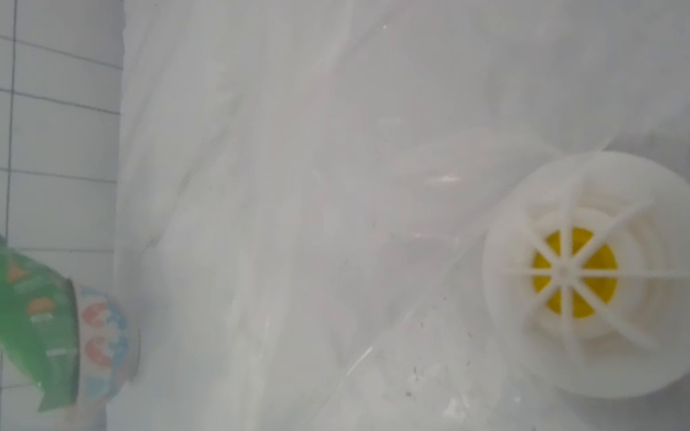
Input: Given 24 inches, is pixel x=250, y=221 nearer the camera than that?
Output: yes
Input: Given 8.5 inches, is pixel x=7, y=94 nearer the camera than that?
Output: no
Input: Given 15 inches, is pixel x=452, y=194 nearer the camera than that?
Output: yes
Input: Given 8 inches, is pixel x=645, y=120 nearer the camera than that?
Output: yes
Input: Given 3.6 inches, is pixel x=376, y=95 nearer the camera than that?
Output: no
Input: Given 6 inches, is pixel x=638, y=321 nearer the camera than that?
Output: yes
